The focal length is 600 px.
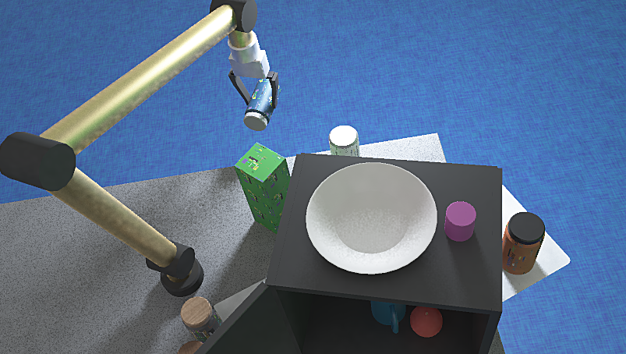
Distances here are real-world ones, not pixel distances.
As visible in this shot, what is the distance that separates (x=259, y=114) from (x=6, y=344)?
0.73m

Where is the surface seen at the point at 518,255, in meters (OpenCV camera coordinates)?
(0.392, 0.150, 1.136)

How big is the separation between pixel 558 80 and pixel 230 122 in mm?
1477

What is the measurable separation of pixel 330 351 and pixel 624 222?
5.039 feet

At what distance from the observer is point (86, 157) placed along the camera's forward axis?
2.70m

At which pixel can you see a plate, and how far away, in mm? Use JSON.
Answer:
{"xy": [371, 217], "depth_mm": 945}

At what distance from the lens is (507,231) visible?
1128mm

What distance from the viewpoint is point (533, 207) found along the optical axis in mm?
2274

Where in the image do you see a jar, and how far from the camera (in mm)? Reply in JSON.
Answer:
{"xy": [200, 318], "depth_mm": 1101}

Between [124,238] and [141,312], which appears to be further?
[141,312]

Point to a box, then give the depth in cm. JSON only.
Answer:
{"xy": [264, 184], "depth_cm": 116.4}

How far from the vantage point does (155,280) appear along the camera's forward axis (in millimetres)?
1300

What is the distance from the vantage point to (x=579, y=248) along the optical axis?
2153 mm

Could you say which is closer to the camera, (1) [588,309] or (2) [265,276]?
(2) [265,276]

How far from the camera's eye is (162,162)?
2630 millimetres

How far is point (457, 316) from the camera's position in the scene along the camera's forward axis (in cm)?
115.4

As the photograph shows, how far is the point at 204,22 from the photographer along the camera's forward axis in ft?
3.64

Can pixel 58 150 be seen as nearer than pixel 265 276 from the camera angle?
Yes

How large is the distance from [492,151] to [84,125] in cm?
191.6

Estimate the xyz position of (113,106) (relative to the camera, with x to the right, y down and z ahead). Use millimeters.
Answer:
(-302, -107, 901)
